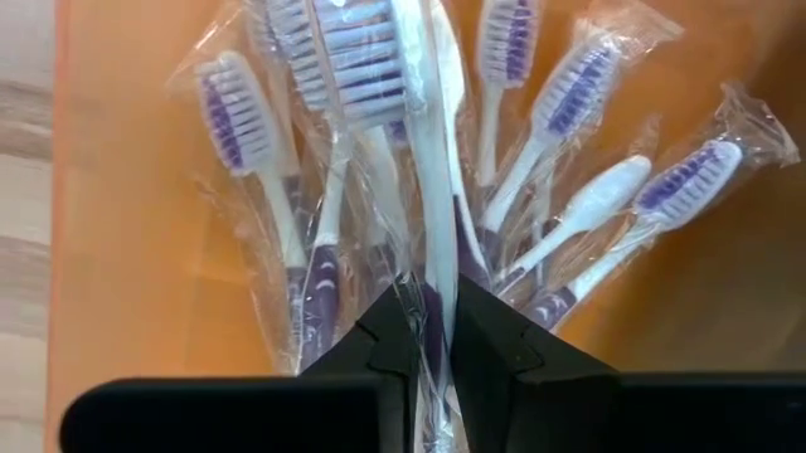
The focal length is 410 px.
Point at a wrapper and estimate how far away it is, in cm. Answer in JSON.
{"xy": [675, 196], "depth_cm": 12.1}
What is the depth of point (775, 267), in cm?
14.2
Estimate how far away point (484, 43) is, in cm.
11.2
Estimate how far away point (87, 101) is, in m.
0.13
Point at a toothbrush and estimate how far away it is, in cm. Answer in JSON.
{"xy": [602, 196], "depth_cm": 13.0}
